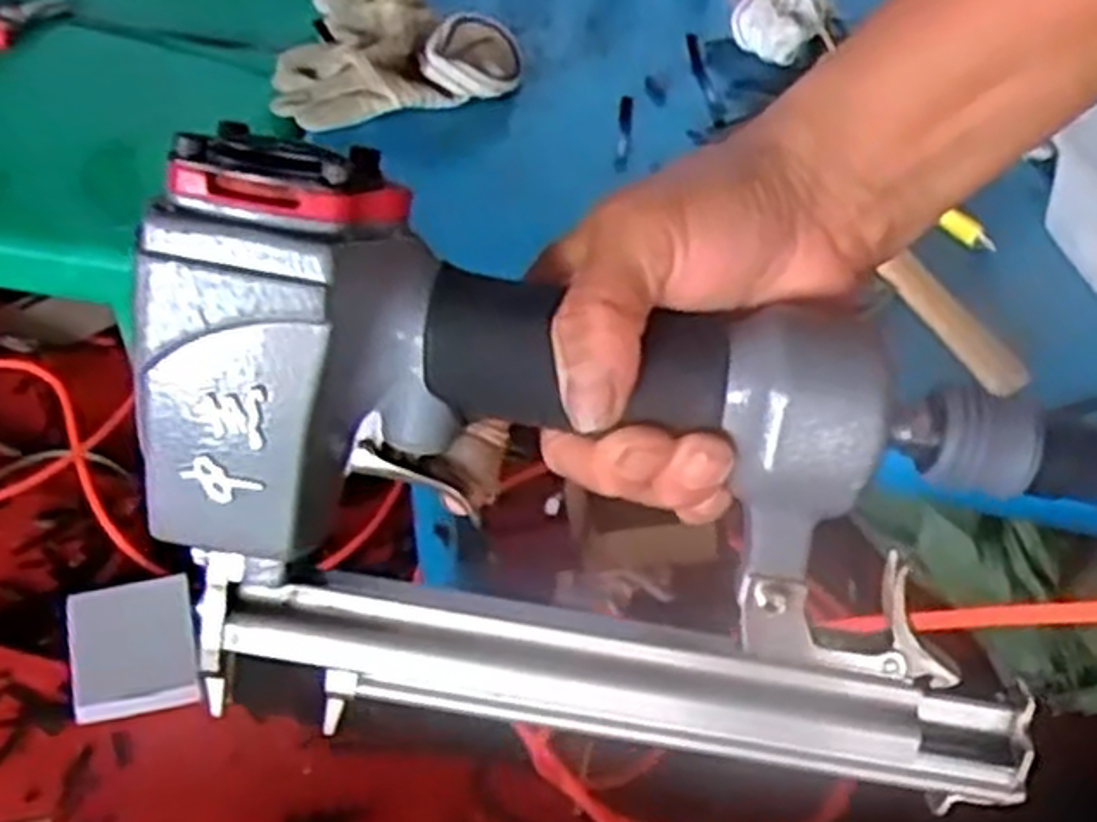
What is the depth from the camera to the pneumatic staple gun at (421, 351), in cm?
34.3
